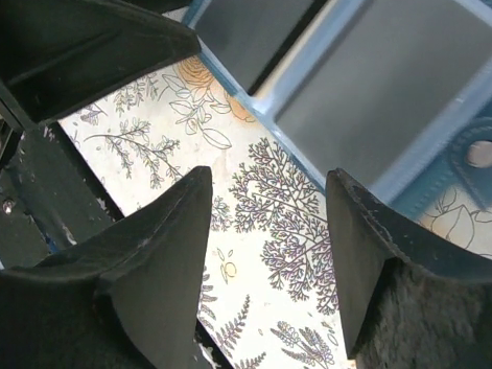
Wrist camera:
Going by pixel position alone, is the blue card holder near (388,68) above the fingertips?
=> yes
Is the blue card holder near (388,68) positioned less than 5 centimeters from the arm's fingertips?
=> no
